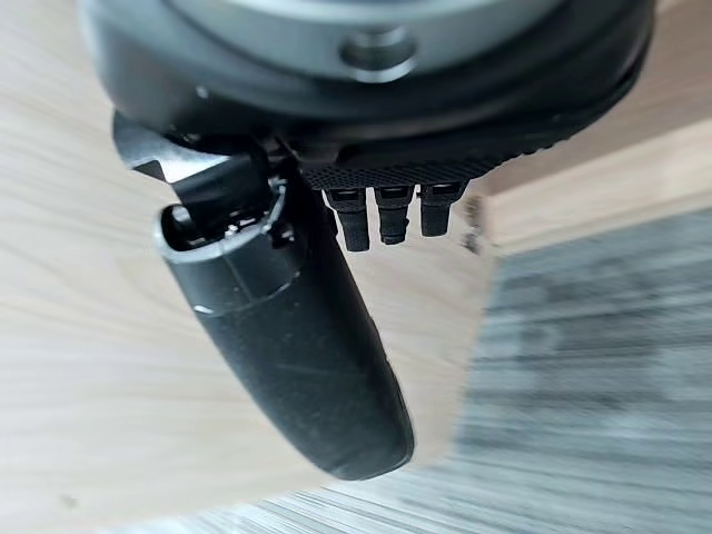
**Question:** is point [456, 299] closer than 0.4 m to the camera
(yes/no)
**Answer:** No.

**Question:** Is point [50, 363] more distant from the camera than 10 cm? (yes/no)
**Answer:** Yes.

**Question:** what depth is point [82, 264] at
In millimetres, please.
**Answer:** 222

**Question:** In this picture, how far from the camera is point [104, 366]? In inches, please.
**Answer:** 9.3

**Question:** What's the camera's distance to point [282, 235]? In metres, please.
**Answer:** 0.061

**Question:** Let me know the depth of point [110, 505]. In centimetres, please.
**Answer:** 24.9

